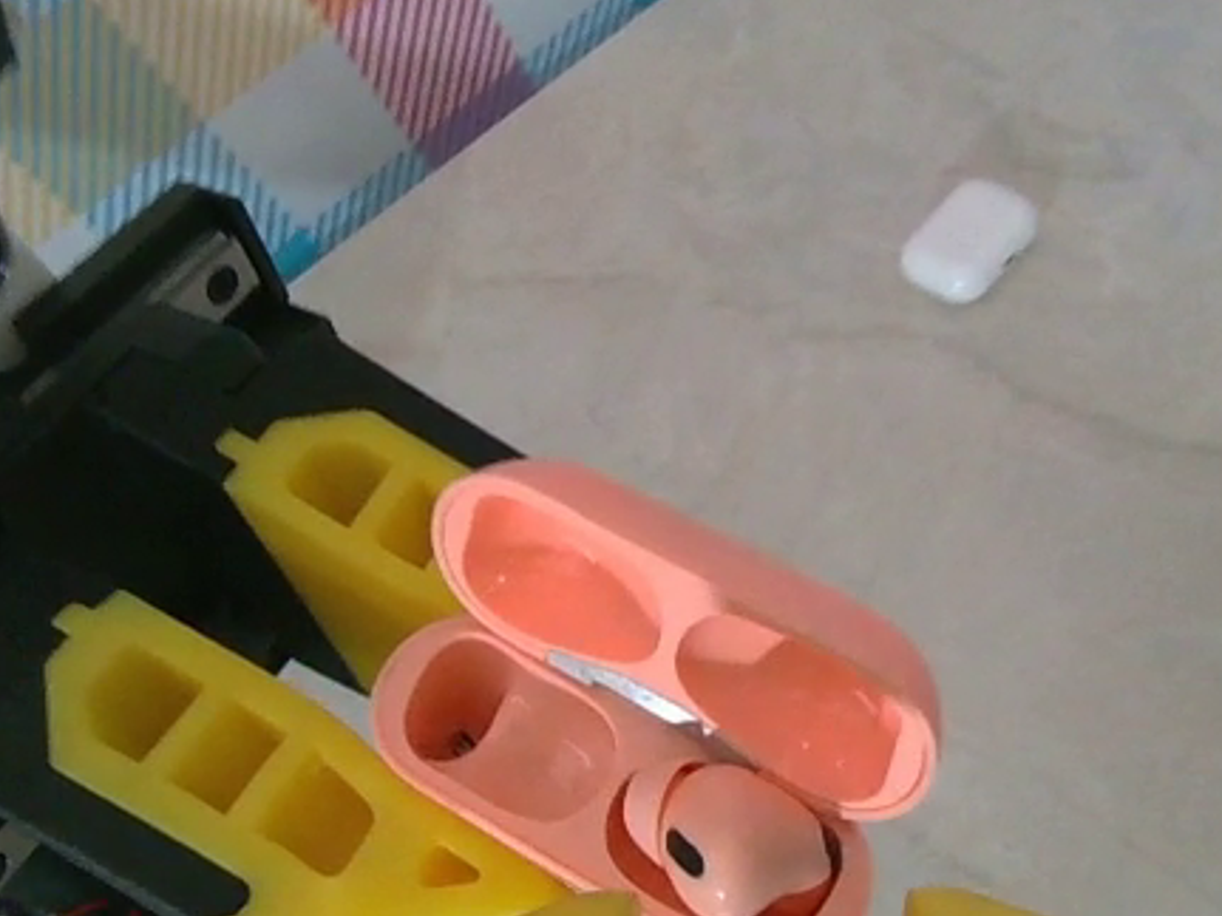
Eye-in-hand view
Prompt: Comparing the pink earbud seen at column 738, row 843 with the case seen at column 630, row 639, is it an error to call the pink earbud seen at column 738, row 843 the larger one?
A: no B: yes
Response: B: yes

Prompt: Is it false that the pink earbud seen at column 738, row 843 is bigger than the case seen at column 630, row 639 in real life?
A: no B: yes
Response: B: yes

